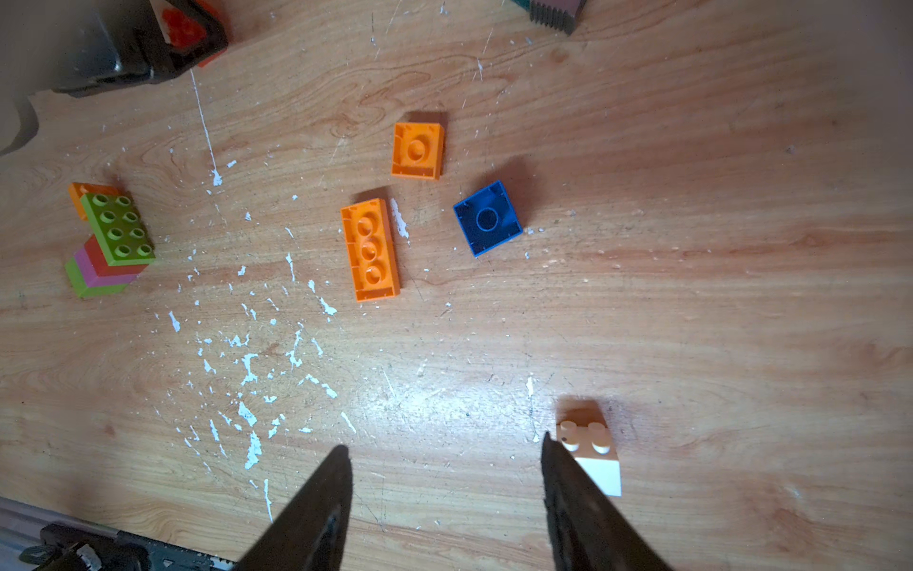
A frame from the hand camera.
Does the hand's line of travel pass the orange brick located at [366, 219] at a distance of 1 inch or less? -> No
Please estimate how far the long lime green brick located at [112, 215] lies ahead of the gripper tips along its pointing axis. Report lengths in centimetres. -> Around 22.0 centimetres
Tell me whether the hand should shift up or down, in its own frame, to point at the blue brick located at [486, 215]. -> Up
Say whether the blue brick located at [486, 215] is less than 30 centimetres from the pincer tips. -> Yes
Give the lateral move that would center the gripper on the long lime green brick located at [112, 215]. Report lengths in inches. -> Left by 12.2 inches
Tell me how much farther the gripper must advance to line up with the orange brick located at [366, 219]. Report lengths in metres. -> Around 0.153 metres
